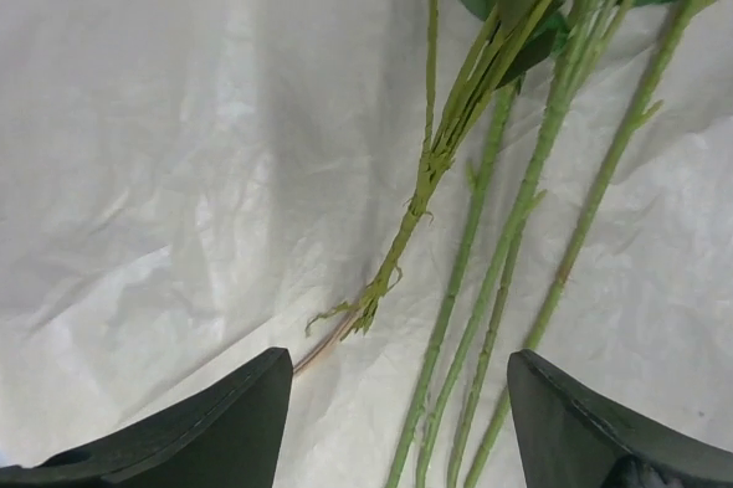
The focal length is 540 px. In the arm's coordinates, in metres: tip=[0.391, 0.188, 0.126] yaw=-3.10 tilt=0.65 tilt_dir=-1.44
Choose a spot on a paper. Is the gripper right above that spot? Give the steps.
Paper: pixel (145, 145)
Where the gripper would land: (417, 275)
Error right in the image: about -0.131 m
Error up in the image: about 0.064 m
Image right, in the arm's axes = (cos(yaw), sin(yaw)) = (cos(-3.10), sin(-3.10)) = (-0.999, -0.042)
Image up, in the arm's axes = (-sin(yaw), cos(yaw)) = (0.042, -0.999)
Move = error right * image right + error up * image up = -0.131 * (-0.999, -0.042) + 0.064 * (0.042, -0.999) = (0.134, -0.058) m
New position = tip + move = (0.391, 0.188) + (0.134, -0.058) = (0.525, 0.130) m
Distance to move = sqrt(0.134^2 + (-0.058)^2) = 0.146 m
Lined up (within 0.02 m)? 0.146 >= 0.02, so no
